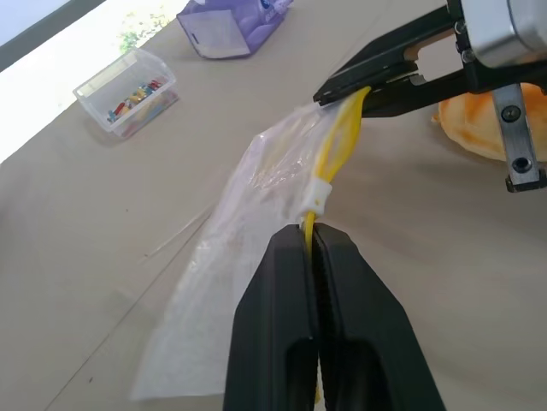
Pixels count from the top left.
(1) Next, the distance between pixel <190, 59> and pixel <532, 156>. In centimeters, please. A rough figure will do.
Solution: roughly 41 centimetres
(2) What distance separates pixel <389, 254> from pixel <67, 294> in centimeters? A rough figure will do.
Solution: roughly 24 centimetres
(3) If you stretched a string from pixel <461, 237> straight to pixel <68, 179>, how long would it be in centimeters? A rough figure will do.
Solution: roughly 38 centimetres
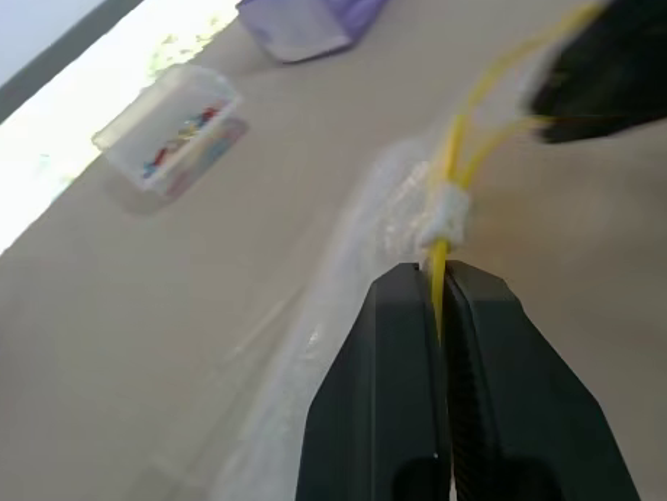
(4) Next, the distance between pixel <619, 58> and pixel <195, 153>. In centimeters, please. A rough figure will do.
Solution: roughly 33 centimetres
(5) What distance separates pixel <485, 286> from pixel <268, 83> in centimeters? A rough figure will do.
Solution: roughly 41 centimetres
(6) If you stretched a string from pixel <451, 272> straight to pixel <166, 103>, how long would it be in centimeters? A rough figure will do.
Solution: roughly 42 centimetres
